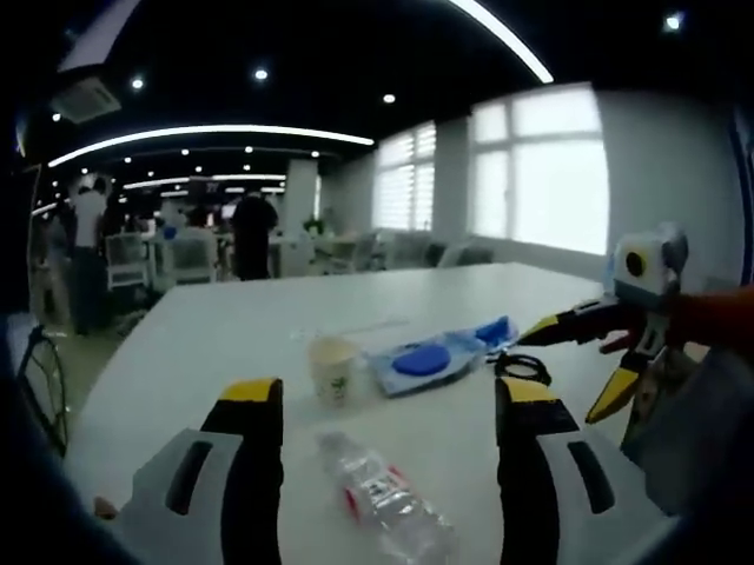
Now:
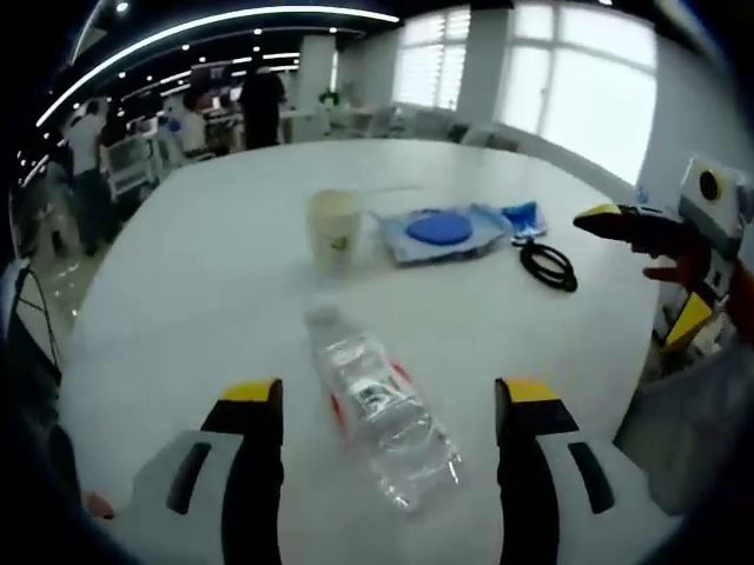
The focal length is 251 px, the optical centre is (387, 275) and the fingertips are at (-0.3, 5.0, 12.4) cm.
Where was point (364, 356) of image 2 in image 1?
[368, 464]
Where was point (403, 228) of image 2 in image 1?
[390, 363]
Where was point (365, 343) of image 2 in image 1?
[367, 455]
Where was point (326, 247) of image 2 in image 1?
[328, 387]
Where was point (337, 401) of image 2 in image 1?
[351, 495]
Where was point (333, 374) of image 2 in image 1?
[346, 476]
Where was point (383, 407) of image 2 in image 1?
[385, 497]
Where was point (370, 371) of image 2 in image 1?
[373, 474]
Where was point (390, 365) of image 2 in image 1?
[387, 469]
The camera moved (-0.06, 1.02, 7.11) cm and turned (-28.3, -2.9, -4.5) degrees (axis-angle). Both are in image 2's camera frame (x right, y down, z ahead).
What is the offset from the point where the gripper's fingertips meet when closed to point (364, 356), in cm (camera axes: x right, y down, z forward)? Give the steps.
Match in image 1: (368, 464)
Lens distortion: too large to triangulate
Estimated depth ≈ 14.9 cm
Right of the camera ≈ -1.4 cm
Down from the camera ≈ 5.0 cm
Offset = (right, down, depth) − fingertips = (-1.4, 5.0, 14.9) − (-0.3, 5.0, 12.4) = (-1.1, 0.0, 2.5) cm
Between the fingers? no
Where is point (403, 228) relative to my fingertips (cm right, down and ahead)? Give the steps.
Match in image 1: (390, 363)
Lens distortion: too large to triangulate
Estimated depth ≈ 36.2 cm
Right of the camera = (x − centre x) × depth / focal length = (403 − 387) × 36.2 / 251 = 2.3 cm
Down from the camera = (y − centre y) × depth / focal length = (228 − 275) × 36.2 / 251 = -6.8 cm
Offset = (right, down, depth) − fingertips = (2.3, -6.8, 36.2) − (-0.3, 5.0, 12.4) = (2.6, -11.8, 23.8) cm
Between the fingers? no
